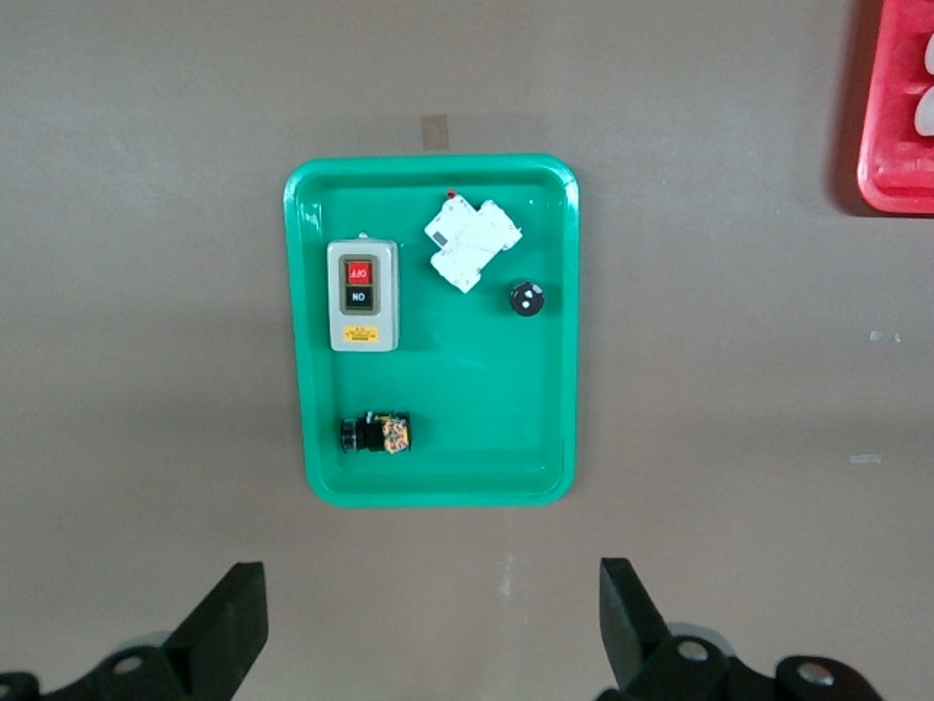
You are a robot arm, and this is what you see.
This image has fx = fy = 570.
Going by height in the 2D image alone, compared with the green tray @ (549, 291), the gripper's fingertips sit lower.
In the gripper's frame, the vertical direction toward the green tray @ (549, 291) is up.
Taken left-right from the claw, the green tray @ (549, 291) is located 8.4 centimetres right.
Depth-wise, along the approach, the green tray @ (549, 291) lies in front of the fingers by 38.8 centimetres.
